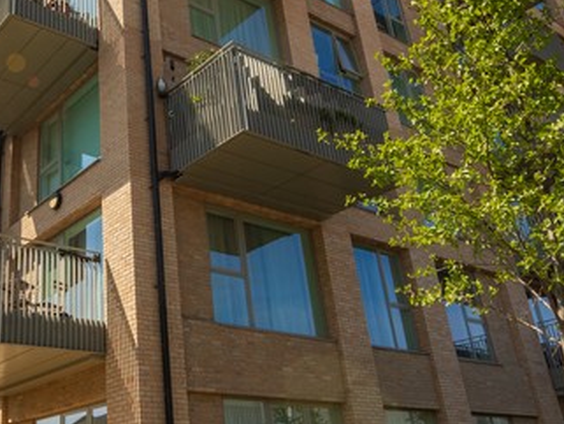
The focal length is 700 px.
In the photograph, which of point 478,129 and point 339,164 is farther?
point 339,164

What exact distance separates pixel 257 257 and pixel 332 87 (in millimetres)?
3442

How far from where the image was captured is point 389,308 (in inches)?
608

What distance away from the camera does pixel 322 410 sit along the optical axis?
1272 centimetres

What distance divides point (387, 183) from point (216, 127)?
3.42 meters

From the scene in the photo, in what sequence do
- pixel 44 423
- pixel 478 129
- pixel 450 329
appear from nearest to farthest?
pixel 478 129, pixel 44 423, pixel 450 329

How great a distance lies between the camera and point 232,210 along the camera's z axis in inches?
513

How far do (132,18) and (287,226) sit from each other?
16.4 ft

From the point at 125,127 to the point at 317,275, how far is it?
16.0 feet

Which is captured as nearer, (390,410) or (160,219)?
(160,219)

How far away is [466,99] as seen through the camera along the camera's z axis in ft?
35.1

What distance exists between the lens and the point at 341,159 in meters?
12.6

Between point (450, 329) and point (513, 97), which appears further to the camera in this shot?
point (450, 329)

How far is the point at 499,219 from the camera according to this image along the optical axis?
33.4 ft

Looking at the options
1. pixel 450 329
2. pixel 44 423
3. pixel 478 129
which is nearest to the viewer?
pixel 478 129

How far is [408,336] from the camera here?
51.2 ft

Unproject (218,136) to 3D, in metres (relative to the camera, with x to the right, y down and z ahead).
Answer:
(-1.03, -1.22, 11.22)

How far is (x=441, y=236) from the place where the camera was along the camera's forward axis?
10566 millimetres

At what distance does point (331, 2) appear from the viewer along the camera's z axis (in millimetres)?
18265

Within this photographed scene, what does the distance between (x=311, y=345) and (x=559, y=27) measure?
71.9 ft

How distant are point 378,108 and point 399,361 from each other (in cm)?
504

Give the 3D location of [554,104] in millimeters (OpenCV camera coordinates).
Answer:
(3797, -1565, 10945)

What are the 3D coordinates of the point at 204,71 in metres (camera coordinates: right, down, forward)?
(-1.34, -2.43, 11.91)
